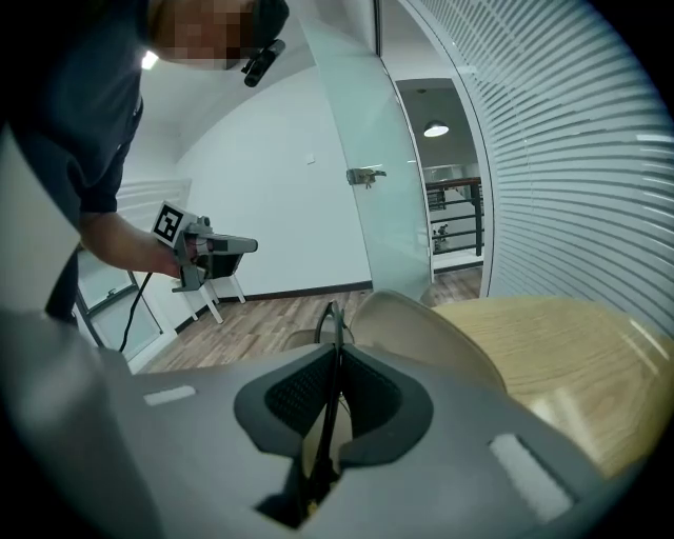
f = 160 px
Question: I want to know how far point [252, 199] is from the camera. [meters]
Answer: 1.665 m

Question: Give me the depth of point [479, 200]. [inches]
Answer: 55.8 in

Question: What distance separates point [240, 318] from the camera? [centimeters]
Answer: 179.9 cm

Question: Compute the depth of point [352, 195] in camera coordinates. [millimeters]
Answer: 1467 mm

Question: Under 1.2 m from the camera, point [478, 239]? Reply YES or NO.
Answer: NO

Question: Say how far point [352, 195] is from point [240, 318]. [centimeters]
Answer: 198.3 cm

